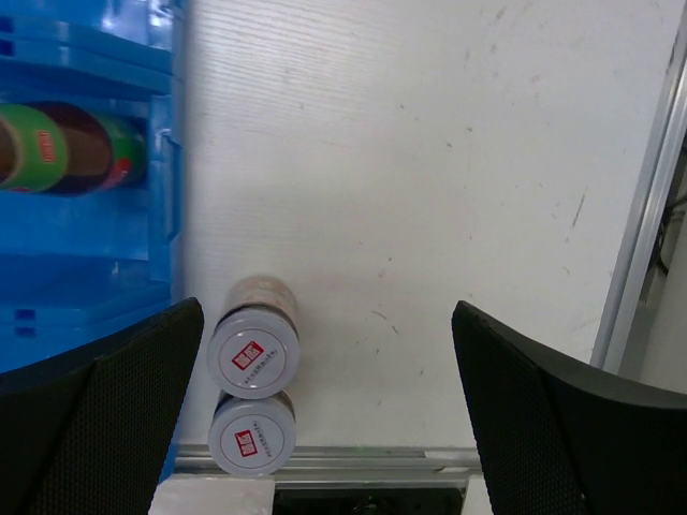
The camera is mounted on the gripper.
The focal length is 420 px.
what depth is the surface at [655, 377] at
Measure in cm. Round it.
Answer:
47
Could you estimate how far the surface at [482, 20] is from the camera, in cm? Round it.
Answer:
34
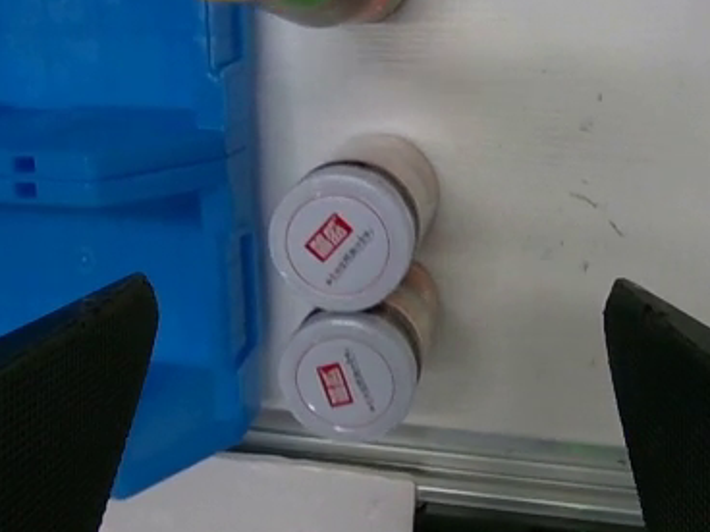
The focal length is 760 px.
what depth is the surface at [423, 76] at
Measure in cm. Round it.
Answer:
38
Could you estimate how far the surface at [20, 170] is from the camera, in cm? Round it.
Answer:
32
